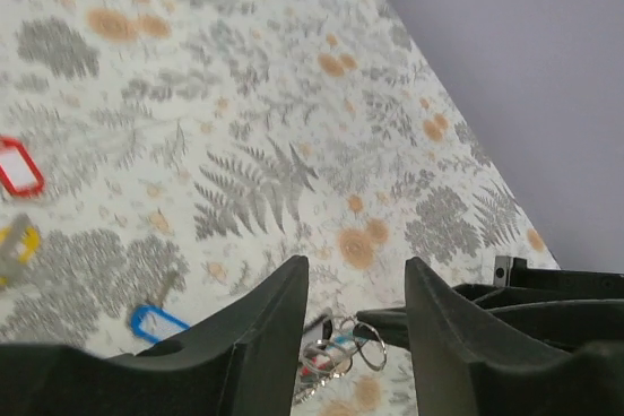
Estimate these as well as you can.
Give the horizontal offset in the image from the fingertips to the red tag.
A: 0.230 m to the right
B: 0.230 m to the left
B

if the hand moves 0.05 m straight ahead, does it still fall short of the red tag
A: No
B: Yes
B

